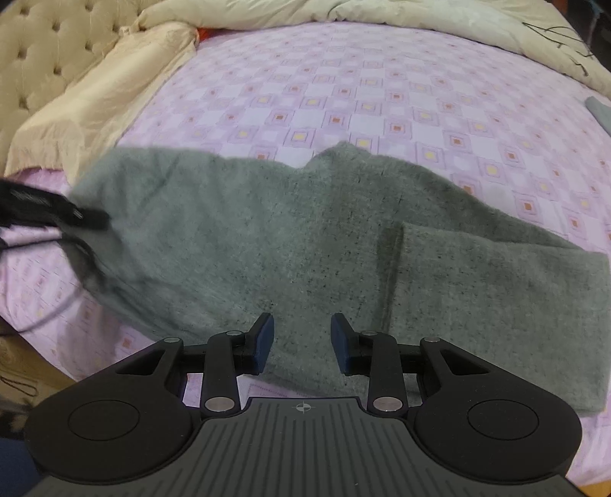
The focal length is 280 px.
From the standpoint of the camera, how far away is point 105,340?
24.9cm

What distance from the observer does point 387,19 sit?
1.828 ft

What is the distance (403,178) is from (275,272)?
0.476 feet

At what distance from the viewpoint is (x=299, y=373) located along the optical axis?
0.199 meters

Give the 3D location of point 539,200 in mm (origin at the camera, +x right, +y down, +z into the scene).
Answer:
(280, -70, 251)

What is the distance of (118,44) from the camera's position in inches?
24.70

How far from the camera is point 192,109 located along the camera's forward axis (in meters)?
0.422

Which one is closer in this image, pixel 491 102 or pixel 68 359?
pixel 68 359

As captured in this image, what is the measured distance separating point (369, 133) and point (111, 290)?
34.3 cm

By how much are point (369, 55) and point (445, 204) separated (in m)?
0.403

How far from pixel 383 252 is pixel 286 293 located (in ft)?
0.281

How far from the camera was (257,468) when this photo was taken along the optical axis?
41mm

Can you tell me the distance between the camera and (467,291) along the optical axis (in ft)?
0.667

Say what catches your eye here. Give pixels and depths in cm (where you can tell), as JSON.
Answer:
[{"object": "black cable", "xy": [30, 328]}, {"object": "small grey cloth", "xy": [600, 111]}, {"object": "crumpled beige duvet", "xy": [438, 19]}, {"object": "beige pillow", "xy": [95, 103], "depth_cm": 41.2}, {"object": "grey speckled pants", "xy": [290, 237], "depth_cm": 24.9}, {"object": "pink checked bed sheet", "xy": [343, 95], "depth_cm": 37.8}]

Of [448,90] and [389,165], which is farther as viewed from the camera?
[448,90]

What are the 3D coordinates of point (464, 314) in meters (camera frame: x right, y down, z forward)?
(0.125, 0.043, 0.196)

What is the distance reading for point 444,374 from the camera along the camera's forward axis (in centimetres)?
6.7

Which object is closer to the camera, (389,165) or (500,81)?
(389,165)
